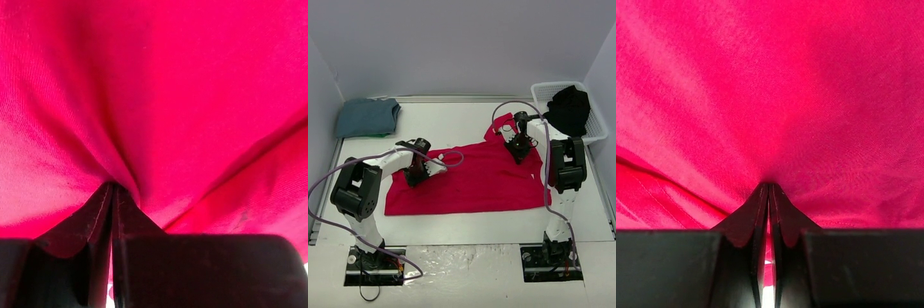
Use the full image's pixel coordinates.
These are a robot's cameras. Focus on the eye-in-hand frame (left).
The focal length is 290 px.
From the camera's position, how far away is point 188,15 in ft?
0.32

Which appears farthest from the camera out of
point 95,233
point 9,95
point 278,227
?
point 278,227

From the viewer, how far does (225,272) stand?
34mm

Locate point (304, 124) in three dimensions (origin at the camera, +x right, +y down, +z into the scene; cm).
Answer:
(6.4, -1.2, 13.1)

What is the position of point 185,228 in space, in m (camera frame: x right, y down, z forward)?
(0.017, 0.041, 0.161)

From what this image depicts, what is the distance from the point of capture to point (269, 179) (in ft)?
0.47

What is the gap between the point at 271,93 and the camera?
0.12 meters

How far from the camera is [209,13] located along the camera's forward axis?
3.82 inches

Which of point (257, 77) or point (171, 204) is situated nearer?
point (257, 77)

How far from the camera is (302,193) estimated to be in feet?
0.47

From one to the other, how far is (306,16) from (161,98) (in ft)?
0.18

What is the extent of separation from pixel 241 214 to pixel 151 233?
0.266 feet

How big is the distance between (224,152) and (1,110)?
0.321 ft

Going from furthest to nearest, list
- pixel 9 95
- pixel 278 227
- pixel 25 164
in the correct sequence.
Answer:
pixel 278 227 > pixel 25 164 > pixel 9 95

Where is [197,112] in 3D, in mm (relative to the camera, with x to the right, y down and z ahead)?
(17, -17, 122)

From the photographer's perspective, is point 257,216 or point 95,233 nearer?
point 95,233

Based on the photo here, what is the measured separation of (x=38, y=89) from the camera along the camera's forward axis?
0.11m

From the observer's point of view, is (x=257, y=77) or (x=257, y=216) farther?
(x=257, y=216)

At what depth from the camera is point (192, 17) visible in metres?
0.10

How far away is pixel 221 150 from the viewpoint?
133mm

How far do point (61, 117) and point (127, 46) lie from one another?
0.04 meters

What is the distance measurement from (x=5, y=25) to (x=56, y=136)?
0.157 feet

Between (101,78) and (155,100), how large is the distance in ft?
0.07
